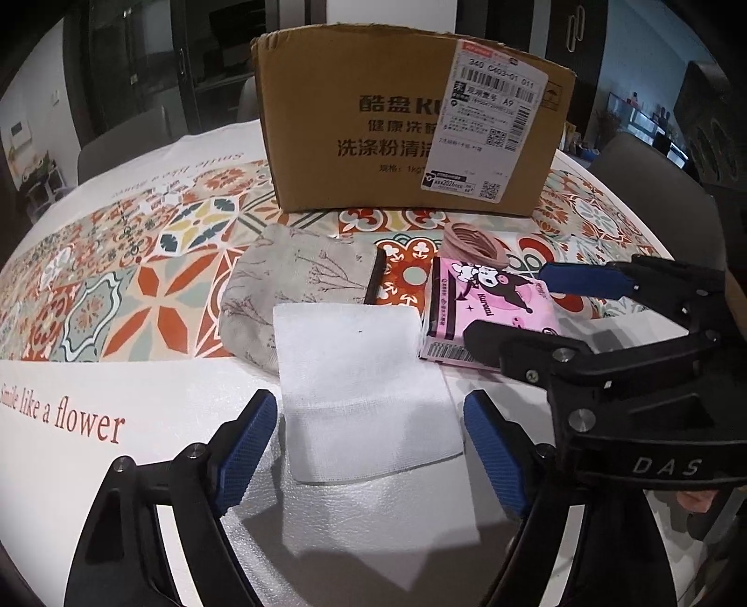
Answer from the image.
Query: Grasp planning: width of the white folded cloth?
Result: 3.0 in.
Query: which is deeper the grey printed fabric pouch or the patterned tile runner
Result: The patterned tile runner.
